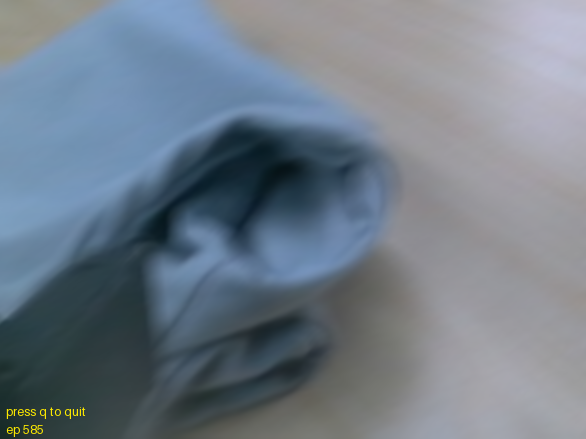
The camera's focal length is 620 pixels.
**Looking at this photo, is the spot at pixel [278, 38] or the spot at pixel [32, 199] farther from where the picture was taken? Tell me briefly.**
The spot at pixel [278, 38], I'd say.

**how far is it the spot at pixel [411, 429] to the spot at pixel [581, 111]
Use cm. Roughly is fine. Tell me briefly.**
Roughly 12cm in a straight line.

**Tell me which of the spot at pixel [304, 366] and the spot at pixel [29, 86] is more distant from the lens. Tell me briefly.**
The spot at pixel [29, 86] is further away.

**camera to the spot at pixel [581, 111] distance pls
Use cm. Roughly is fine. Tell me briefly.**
I'd estimate 19cm.

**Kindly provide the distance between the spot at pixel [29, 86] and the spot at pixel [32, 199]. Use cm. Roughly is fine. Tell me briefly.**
Just about 6cm.

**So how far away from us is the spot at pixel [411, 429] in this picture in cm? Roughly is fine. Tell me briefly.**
Looks like 13cm.

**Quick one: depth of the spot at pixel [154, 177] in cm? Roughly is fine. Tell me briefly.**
The depth is 14cm.

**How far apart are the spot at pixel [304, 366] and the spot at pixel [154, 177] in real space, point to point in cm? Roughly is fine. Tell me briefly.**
I'd say 6cm.

